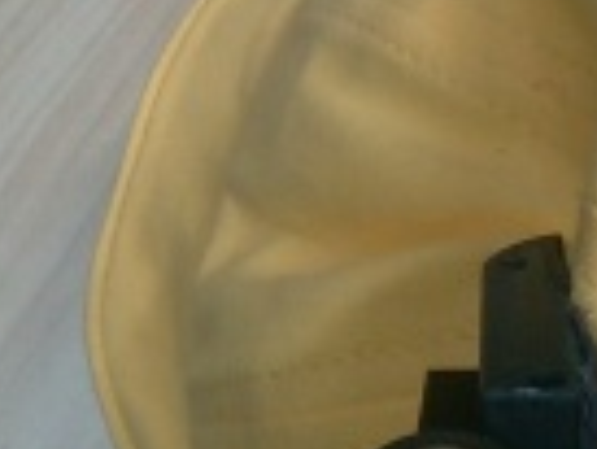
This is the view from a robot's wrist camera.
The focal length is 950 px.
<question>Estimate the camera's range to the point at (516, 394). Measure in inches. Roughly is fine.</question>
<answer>~3in</answer>
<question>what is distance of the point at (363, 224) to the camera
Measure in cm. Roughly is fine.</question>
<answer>~16cm</answer>
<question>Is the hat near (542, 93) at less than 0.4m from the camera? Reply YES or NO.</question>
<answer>YES</answer>
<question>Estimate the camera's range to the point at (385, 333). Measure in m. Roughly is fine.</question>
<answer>~0.14m</answer>
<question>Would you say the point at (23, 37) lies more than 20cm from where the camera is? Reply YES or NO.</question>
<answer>YES</answer>
